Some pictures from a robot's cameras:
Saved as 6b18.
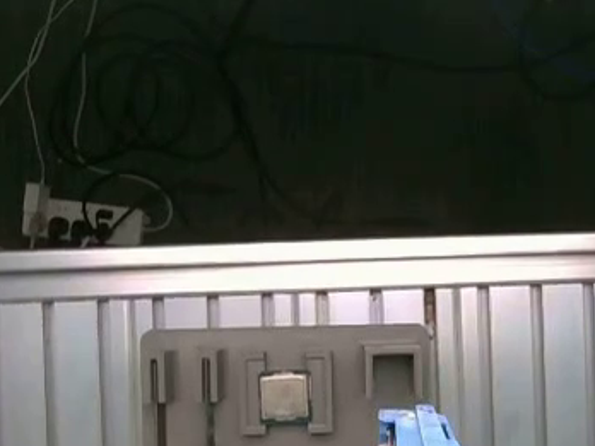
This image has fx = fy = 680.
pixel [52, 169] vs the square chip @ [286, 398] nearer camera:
The square chip @ [286, 398].
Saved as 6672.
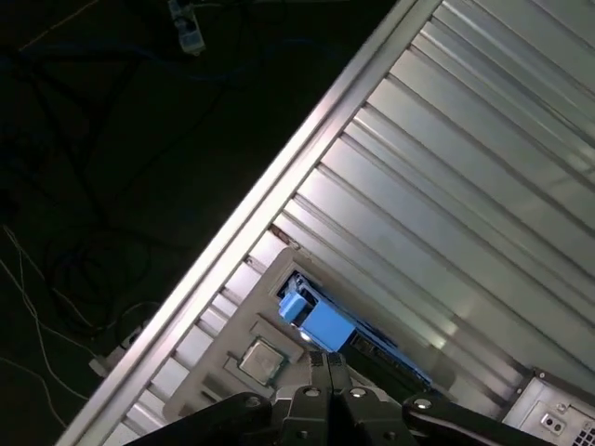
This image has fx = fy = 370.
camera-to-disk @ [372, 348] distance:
0.22 m.
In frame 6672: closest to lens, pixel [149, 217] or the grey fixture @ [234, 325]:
The grey fixture @ [234, 325].
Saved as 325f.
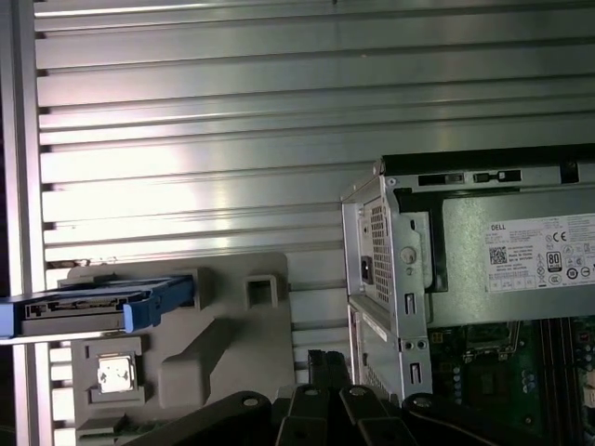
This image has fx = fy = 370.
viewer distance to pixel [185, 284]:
0.31 m.
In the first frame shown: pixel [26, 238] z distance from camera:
1.36 m.
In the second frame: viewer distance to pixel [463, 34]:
0.39 m.
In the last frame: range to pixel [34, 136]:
0.37 m.
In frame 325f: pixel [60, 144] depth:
0.37 m.
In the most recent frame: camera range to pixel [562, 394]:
0.35 m.
